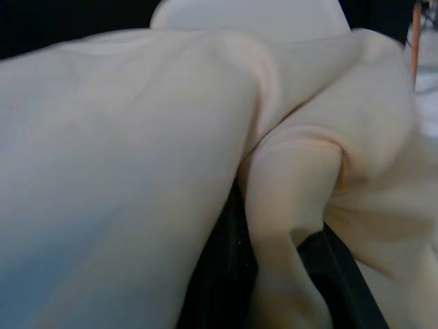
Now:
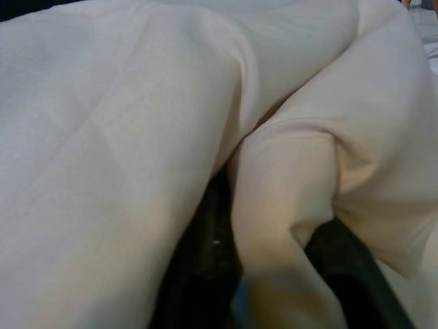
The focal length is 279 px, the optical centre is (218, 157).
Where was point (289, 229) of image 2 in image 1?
moved
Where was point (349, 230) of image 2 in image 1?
on the gripper
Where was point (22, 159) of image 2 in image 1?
out of view
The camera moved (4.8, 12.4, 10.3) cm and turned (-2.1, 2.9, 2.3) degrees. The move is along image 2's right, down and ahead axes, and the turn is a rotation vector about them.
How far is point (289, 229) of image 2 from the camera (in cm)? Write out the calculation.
Match in image 1: it moved, so can't triangulate
Depth by eye ≈ 5.8 cm
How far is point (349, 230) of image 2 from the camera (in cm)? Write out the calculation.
Match in image 1: it moves with the camera, so can't triangulate
Depth by eye ≈ 6.3 cm
